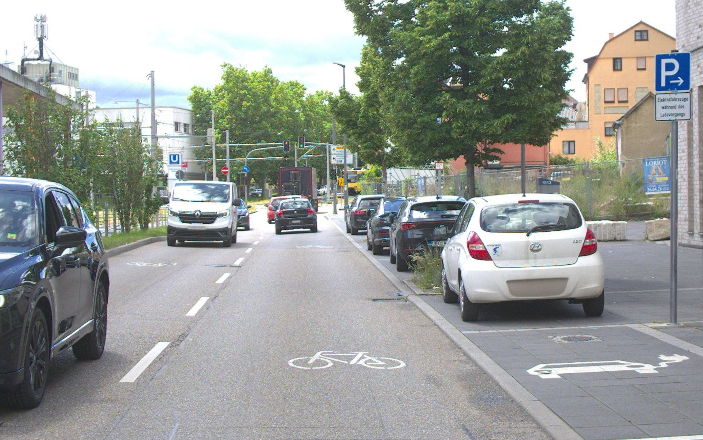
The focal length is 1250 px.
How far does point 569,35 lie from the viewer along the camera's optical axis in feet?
66.3

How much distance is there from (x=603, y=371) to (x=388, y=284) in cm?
1109

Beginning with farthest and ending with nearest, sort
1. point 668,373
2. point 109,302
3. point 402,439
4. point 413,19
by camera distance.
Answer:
point 413,19 > point 109,302 > point 668,373 > point 402,439

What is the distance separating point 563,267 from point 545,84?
5096 mm

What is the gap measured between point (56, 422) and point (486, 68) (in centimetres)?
1182

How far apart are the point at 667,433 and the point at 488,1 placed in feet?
37.8

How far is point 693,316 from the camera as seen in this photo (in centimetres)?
1482

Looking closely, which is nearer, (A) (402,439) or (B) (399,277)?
(A) (402,439)

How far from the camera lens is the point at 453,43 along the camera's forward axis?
18735mm

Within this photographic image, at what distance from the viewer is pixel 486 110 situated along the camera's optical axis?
1904 cm

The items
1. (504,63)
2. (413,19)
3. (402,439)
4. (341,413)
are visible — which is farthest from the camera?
(413,19)

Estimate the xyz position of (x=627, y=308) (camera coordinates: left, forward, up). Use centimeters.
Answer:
(-359, 1618, -119)

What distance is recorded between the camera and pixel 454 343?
13270mm

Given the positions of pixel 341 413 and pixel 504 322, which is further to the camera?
pixel 504 322

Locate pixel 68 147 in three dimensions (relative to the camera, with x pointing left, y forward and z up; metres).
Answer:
(6.89, 30.83, 1.64)

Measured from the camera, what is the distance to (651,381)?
10.2 m

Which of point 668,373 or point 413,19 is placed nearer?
point 668,373

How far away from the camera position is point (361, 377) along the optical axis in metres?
10.9

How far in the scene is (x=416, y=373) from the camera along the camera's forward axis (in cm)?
1109

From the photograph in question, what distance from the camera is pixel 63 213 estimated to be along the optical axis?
10925mm

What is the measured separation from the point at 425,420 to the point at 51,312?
2.82 metres

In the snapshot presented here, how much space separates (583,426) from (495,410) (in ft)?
3.16

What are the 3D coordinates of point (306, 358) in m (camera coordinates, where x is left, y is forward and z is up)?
(0.41, 12.02, -1.36)
